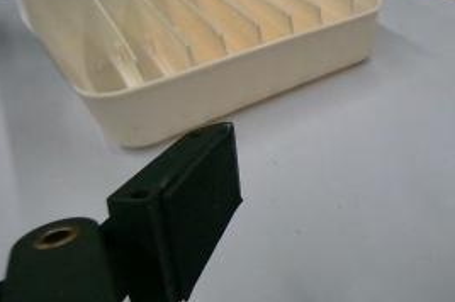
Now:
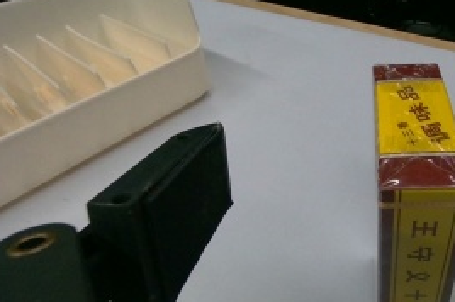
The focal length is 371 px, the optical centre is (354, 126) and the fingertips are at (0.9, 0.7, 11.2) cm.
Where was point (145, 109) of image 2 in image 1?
[318, 62]
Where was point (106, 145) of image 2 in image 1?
[276, 90]
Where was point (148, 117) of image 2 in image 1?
[317, 71]
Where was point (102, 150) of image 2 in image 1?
[272, 94]
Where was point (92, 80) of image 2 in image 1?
[278, 22]
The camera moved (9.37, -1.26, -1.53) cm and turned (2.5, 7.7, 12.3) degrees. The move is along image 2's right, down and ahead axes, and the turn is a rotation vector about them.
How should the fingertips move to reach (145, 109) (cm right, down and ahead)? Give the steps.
Match in image 1: (318, 62)
Lens distortion: small
Without the rotation = (318, 62) rotated by (-2.5, -7.7, -12.3) degrees = (256, 92)
Disparity in x = 256 - 145 = 111 px
Pixels from centre = 256 - 354 = -98 px
Depth = (focal length · move right - pixels from centre · move ahead) / disparity = (371 · 9.37 - (-98) · (-1.53)) / 111 = (3476.27 - 149.94) / 111 = 3326.33 / 111 = 30.0 cm
Right of the camera ≈ -17.1 cm
Down from the camera ≈ -1.4 cm
Offset = (right, down, depth) - fingertips = (-17.1, -1.4, 30.0) - (0.9, 0.7, 11.2) = (-18.0, -2.1, 18.8) cm
Between the fingers? no
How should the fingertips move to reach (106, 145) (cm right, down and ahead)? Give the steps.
Match in image 1: (276, 90)
Lens distortion: small
Without the rotation = (276, 90) rotated by (-2.5, -7.7, -12.3) degrees = (218, 129)
Disparity in x = 218 - 106 = 112 px
Pixels from centre = 218 - 354 = -136 px
Depth = (focal length · move right - pixels from centre · move ahead) / disparity = (371 · 9.37 - (-136) · (-1.53)) / 112 = (3476.27 - 208.08) / 112 = 3268.19 / 112 = 29.2 cm
Right of the camera ≈ -19.8 cm
Down from the camera ≈ 1.5 cm
Offset = (right, down, depth) - fingertips = (-19.8, 1.5, 29.2) - (0.9, 0.7, 11.2) = (-20.7, 0.8, 18.0) cm
Between the fingers? no
